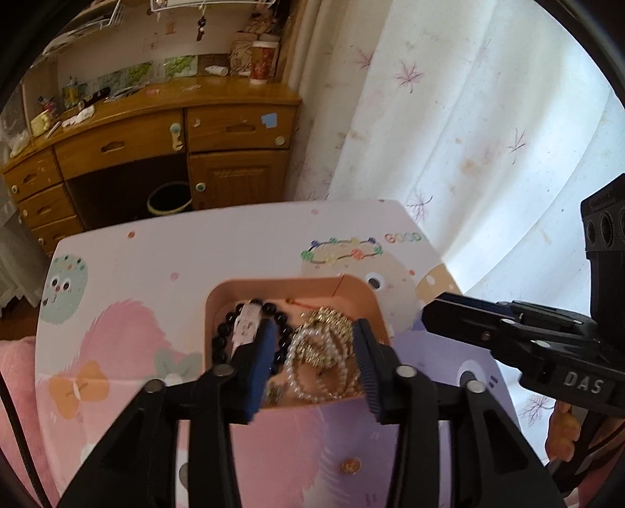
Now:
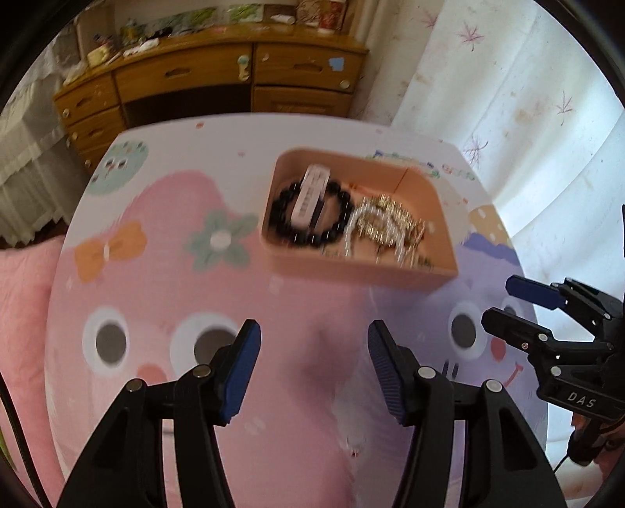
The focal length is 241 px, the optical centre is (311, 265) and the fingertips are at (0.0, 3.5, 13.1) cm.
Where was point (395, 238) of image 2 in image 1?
[336, 360]
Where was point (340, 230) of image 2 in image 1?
[280, 361]
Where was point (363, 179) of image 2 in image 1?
[299, 292]
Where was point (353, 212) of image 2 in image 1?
[292, 340]
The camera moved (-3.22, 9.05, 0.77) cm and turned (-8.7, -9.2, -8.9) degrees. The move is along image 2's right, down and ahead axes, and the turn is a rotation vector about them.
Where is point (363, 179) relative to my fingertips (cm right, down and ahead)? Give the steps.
In image 1: (299, 292)
Lens distortion: too large to triangulate
Depth: about 26.2 cm
Right of the camera: about 6.1 cm
Down from the camera: about -10.0 cm
Offset = (right, down, depth) - fingertips = (6.1, -10.0, 26.2) - (0.0, 3.5, 13.1) = (6.1, -13.5, 13.1) cm
Between the fingers? no
